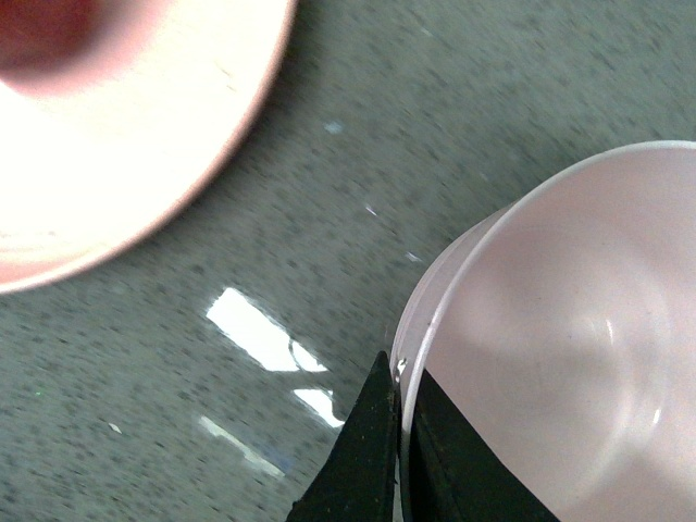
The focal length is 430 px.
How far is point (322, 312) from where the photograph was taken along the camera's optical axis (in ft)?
0.53

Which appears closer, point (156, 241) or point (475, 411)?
point (475, 411)

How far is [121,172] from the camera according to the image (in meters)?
0.15

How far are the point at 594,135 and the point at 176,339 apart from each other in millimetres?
171

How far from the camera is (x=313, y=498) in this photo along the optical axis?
61mm

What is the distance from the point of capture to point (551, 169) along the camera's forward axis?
0.511 feet

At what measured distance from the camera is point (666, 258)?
13.0 centimetres

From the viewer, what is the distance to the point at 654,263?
133 mm

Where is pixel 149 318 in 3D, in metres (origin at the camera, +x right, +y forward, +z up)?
(-0.076, 0.164, -0.020)

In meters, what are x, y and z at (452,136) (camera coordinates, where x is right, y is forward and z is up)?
(0.038, 0.159, 0.048)

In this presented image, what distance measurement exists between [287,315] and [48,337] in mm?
95

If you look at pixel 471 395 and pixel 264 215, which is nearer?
pixel 471 395

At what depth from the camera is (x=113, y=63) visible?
159 millimetres

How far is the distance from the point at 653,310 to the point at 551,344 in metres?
0.03

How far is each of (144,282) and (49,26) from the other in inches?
3.57

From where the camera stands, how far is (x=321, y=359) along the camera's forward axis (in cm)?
15.9

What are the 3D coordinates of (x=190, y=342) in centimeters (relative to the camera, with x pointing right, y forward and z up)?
(-5.9, 16.3, -2.9)

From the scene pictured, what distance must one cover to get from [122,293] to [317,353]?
0.08 metres

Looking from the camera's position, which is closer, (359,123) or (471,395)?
(471,395)

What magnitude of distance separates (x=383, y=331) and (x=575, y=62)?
0.12m

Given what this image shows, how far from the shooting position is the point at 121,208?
151mm
